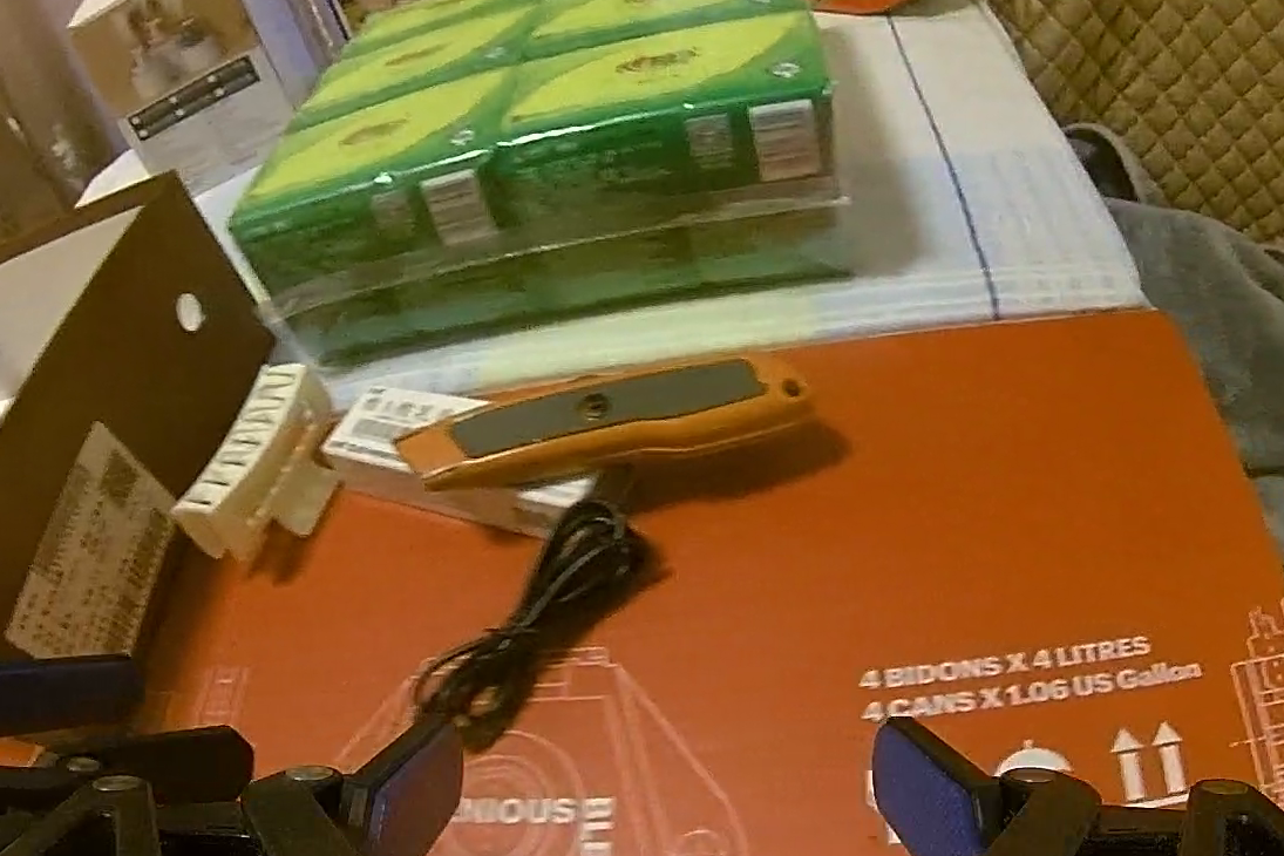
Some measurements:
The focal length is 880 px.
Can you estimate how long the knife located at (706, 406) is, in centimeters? It's about 14.4cm long.
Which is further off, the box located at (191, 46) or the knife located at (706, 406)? The box.
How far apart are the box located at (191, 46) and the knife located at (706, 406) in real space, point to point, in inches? That's roughly 20.4in.
